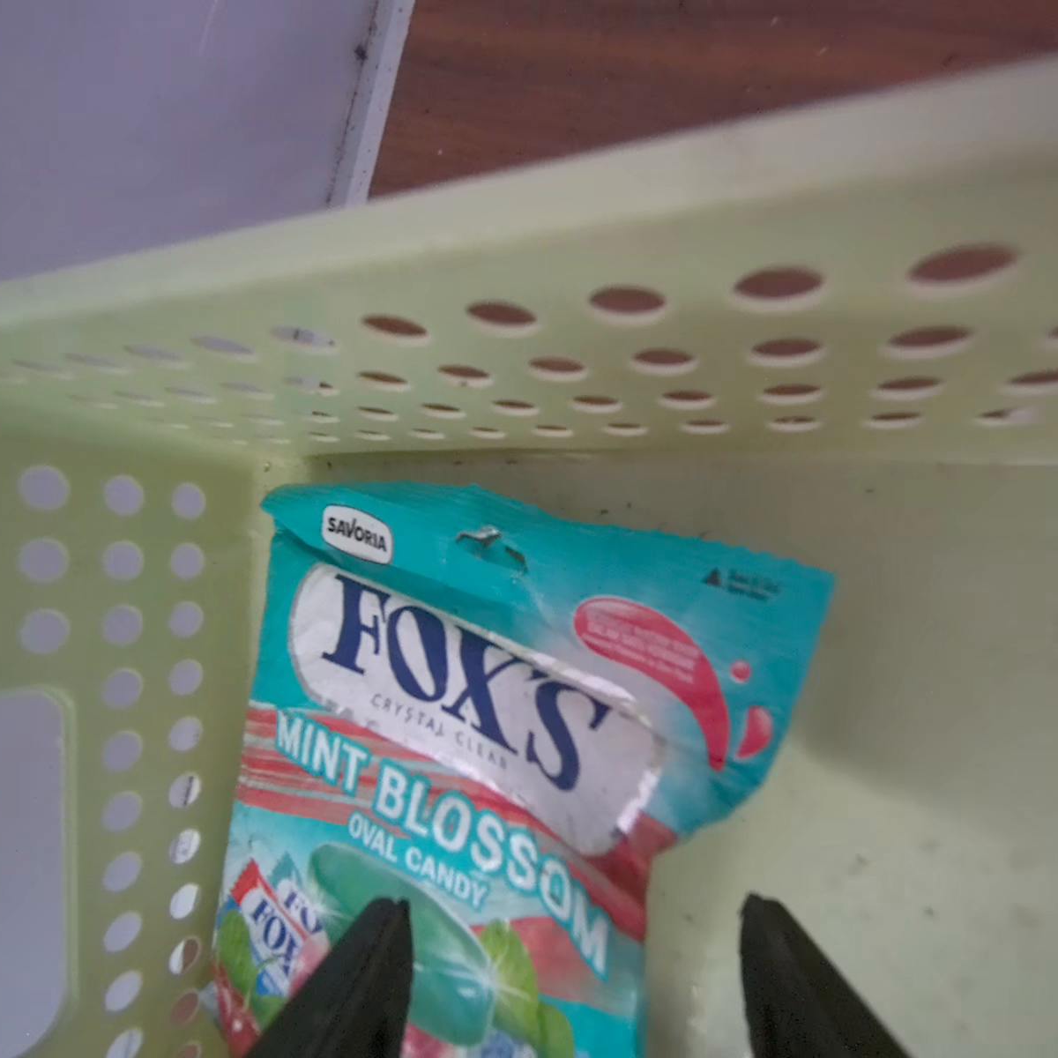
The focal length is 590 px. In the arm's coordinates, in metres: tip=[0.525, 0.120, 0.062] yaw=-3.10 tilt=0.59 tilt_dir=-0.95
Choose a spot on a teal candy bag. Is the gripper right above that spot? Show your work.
Teal candy bag: at (453, 696)
Where the gripper would land: (595, 855)
Gap right in the picture ≈ -0.031 m
Gap up in the picture ≈ 0.025 m
Picture right, in the arm's axes = (cos(yaw), sin(yaw)) = (cos(-3.10), sin(-3.10)) = (-0.999, -0.042)
Picture up, in the arm's axes = (-sin(yaw), cos(yaw)) = (0.042, -0.999)
Move = gap right × picture right + gap up × picture up = -0.031 × (-0.999, -0.042) + 0.025 × (0.042, -0.999) = (0.032, -0.024) m
Goal = tip + move = (0.525, 0.120) + (0.032, -0.024) = (0.557, 0.096) m
Length of the move = √(0.032² + (-0.024)²) = 0.040 m
Lined up (within 0.02 m)? 0.040 ≥ 0.02, so no
